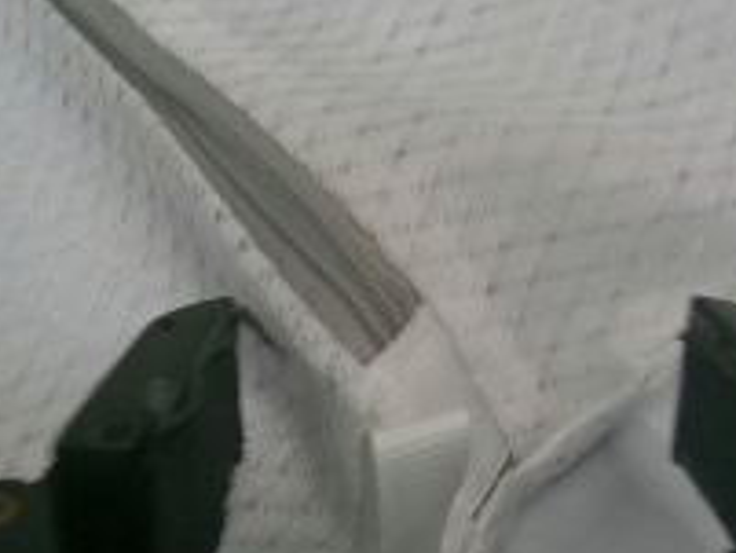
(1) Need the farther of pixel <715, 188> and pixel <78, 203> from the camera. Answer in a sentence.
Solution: Checking pixel <715, 188> against pixel <78, 203>, the farther from the camera turns out to be pixel <78, 203>.
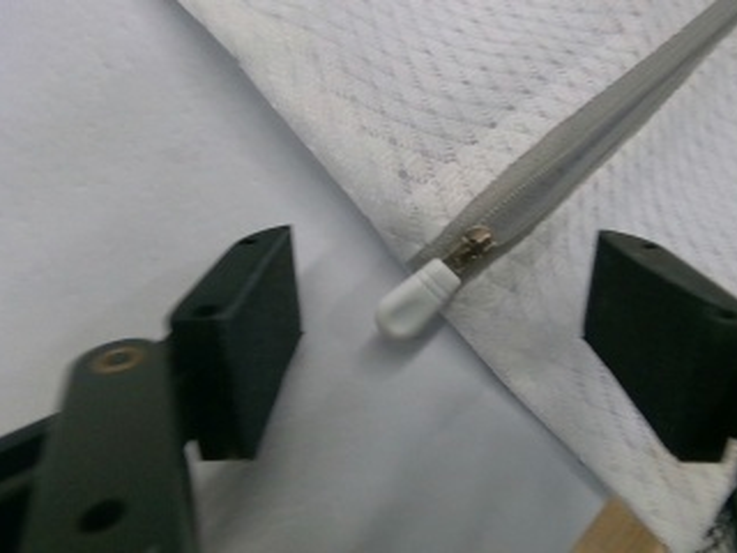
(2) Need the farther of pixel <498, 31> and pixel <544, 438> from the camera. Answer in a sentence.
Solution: Checking pixel <498, 31> against pixel <544, 438>, the farther from the camera turns out to be pixel <498, 31>.
